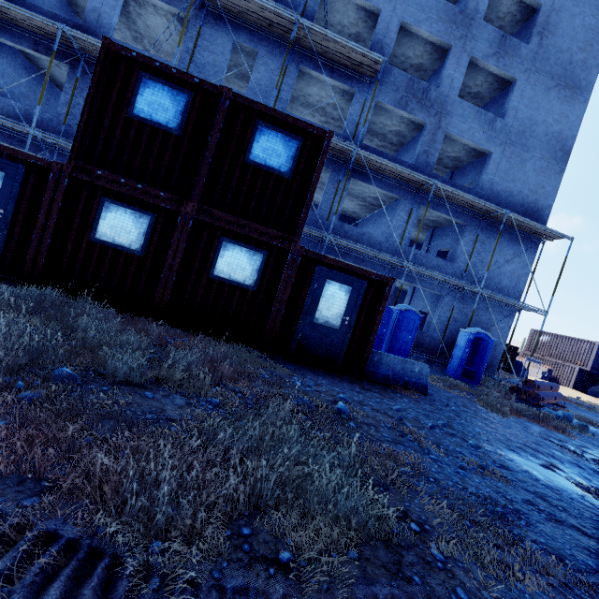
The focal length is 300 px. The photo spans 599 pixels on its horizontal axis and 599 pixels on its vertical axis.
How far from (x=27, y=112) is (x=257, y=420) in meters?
17.1

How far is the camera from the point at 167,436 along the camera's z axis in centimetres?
266

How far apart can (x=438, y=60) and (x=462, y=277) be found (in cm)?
1225

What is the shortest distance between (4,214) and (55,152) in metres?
9.33

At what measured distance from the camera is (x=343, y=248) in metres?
15.1

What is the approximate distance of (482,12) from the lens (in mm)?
15227

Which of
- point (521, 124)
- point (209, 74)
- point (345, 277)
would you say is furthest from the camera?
point (521, 124)

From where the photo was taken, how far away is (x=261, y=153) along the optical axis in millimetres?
6523

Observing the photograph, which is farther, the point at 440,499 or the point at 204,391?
the point at 204,391

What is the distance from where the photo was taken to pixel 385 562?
2146 millimetres

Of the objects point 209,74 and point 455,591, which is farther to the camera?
point 209,74

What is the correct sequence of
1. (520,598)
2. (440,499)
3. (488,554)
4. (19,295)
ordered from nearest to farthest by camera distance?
(520,598) → (488,554) → (440,499) → (19,295)

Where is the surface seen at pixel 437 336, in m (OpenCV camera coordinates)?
(7.53, 2.02, 16.33)

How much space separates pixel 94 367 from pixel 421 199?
52.5 ft

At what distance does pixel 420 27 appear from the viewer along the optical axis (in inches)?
583

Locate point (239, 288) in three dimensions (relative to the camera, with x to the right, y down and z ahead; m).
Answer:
(-1.35, -0.24, 6.68)

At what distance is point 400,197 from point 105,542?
16.2m

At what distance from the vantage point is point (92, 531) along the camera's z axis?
5.62 ft

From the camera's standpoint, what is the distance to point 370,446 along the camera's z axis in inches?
150

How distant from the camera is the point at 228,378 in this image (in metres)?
4.62

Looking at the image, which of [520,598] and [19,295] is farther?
[19,295]

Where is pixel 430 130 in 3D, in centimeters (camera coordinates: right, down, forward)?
(668, -864, 1532)

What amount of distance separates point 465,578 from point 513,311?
1832 cm
